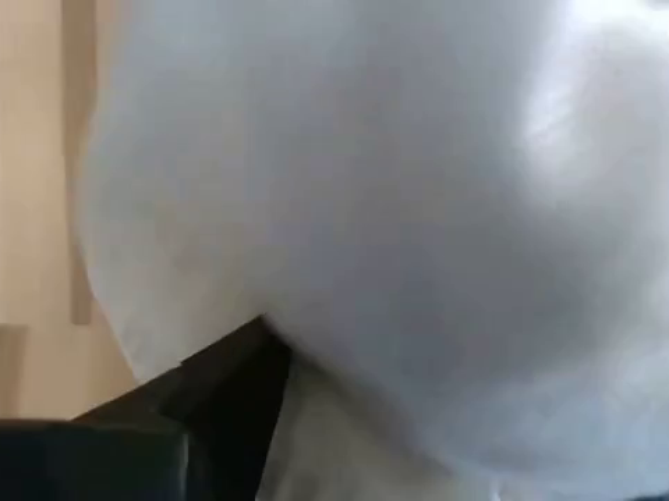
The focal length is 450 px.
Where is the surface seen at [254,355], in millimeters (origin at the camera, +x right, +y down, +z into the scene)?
(-15, 20, 85)

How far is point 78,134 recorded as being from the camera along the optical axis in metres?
0.212

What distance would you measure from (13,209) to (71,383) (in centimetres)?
8.2

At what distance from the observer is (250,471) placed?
8.7 cm

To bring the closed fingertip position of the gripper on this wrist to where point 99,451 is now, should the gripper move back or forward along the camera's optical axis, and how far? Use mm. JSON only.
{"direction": "back", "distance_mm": 63}

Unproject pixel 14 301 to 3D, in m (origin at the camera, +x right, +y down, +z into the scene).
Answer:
(-0.142, 0.023, 0.208)

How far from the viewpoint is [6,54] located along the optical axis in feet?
0.692

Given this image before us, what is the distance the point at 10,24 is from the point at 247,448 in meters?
0.229

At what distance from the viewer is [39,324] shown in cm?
20.8

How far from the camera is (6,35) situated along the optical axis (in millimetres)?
211

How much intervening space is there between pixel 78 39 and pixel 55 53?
0.040ft

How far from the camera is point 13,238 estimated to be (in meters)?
0.209

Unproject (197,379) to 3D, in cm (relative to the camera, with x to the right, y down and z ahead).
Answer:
(-2.1, 2.0, 7.1)

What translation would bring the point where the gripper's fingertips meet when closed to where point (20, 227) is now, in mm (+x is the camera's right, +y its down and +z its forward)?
(-158, -29, 101)

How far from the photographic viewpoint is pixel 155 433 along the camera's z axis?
56 mm

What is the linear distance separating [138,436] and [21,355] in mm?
195

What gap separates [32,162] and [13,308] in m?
0.066

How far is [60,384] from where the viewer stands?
8.19 inches

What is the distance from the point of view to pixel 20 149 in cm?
21.0

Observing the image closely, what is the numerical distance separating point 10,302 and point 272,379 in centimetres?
17.1

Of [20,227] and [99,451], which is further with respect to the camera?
[20,227]
